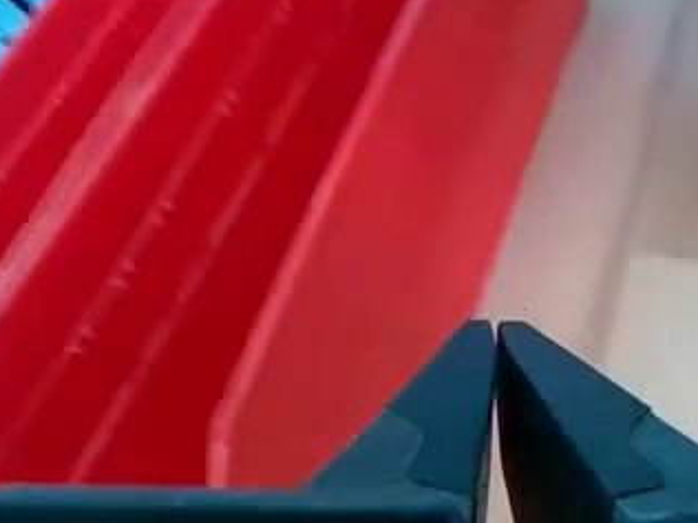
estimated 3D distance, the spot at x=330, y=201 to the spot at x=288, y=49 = 134 mm.
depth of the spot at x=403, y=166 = 194 mm.
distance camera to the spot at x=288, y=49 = 282 mm.
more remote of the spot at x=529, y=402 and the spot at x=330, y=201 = The spot at x=330, y=201.
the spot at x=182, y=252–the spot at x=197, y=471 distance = 76 mm.
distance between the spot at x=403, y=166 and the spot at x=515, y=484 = 121 mm.
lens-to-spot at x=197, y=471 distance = 256 mm.
